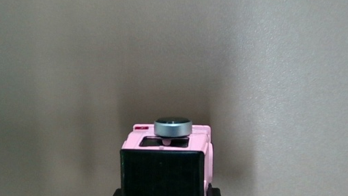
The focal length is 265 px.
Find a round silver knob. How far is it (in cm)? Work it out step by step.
Position in the image: (172, 127)
Edges: (154, 127), (191, 127)
Span in the image = 191 - 154 = 37 px
Actual span ≈ 2.0 cm
Depth = focal length × actual span / span in the image = 265 × 2.0 / 37 = 14.3 cm
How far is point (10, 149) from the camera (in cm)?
19.5
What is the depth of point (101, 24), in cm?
17.9
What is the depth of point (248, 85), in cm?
17.3
